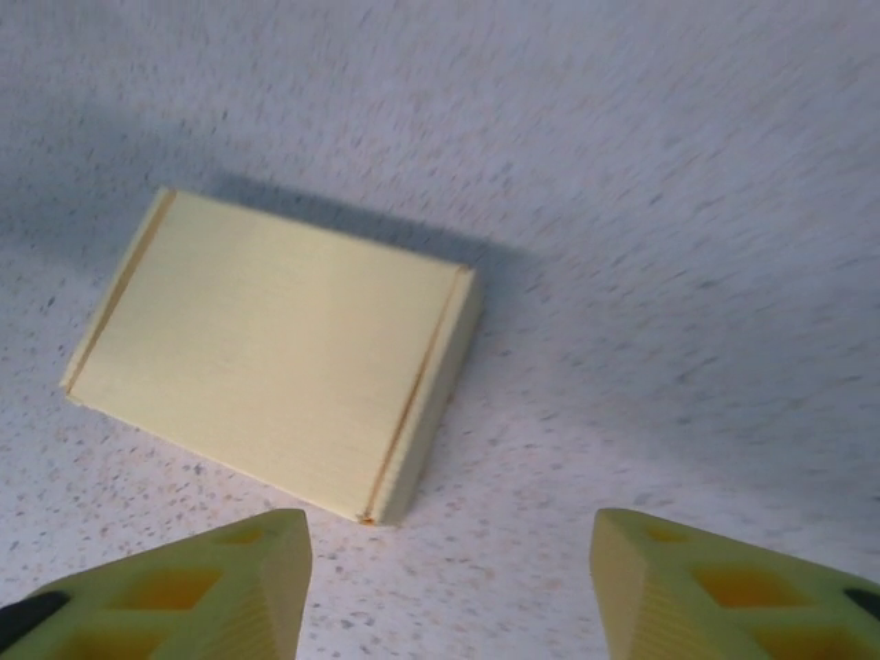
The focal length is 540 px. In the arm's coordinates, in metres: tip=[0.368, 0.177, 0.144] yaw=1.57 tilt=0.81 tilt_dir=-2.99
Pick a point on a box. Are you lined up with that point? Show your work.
Box: pixel (289, 349)
Spot straight below the gripper: (500, 528)
Gap right in the image ~ -0.077 m
Gap up in the image ~ 0.067 m
Image right, in the arm's axes = (cos(yaw), sin(yaw)) = (cos(1.57), sin(1.57)) = (0.001, 1.000)
Image up, in the arm's axes = (-sin(yaw), cos(yaw)) = (-1.000, 0.001)
Move = gap right * image right + gap up * image up = -0.077 * (0.001, 1.000) + 0.067 * (-1.000, 0.001) = (-0.067, -0.077) m
Goal = tip + move = (0.368, 0.177) + (-0.067, -0.077) = (0.301, 0.100) m
Length of the move = sqrt((-0.067)**2 + (-0.077)**2) = 0.102 m
Lined up (within 0.02 m)? 0.102 >= 0.02, so no
